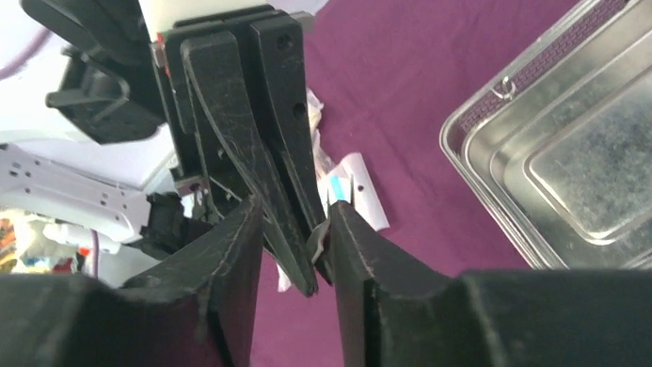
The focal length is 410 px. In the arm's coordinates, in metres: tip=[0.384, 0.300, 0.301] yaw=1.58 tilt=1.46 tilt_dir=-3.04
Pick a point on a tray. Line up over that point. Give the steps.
Tray: pixel (573, 142)
Spot straight below the gripper: (519, 316)
Offset right in the picture ≈ 0.082 m
Offset up in the picture ≈ 0.130 m
Picture right, in the arm's axes = (cos(yaw), sin(yaw)) = (cos(1.58), sin(1.58)) = (-0.009, 1.000)
Picture up, in the arm's axes = (-sin(yaw), cos(yaw)) = (-1.000, -0.009)
Move = offset right · picture right + offset up · picture up = 0.082 · (-0.009, 1.000) + 0.130 · (-1.000, -0.009) = (-0.131, 0.081) m
New position = tip + move = (0.384, 0.300) + (-0.131, 0.081) = (0.253, 0.381) m
Length of the move = √((-0.131)² + 0.081²) = 0.154 m
Lined up before the move (within 0.02 m)? 0.154 ≥ 0.02, so no
